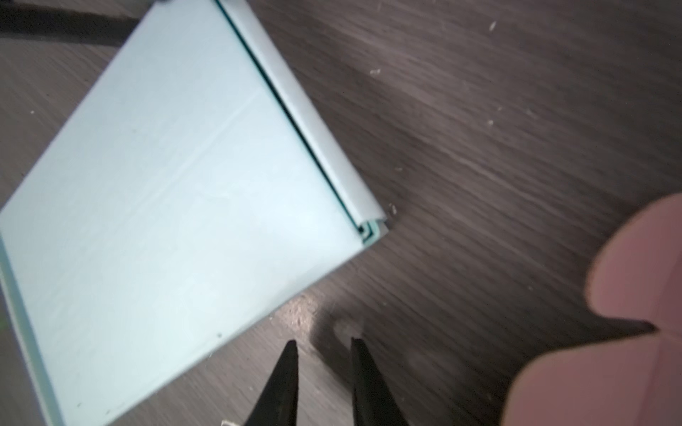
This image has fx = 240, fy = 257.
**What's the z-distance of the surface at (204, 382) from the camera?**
0.125 meters.

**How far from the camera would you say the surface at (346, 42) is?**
0.102 meters.

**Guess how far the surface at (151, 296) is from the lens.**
0.099 meters.

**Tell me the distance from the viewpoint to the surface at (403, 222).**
0.095 meters.

